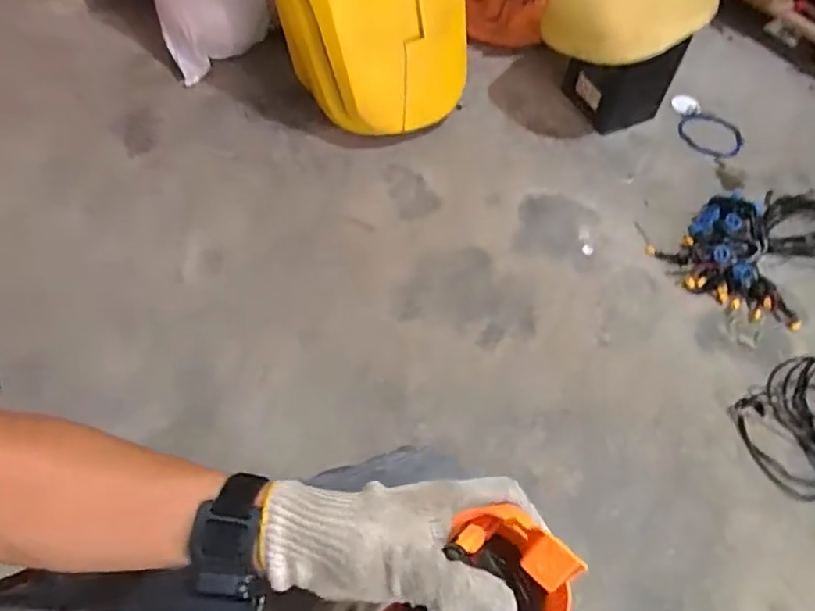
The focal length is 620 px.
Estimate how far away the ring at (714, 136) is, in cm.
145.0
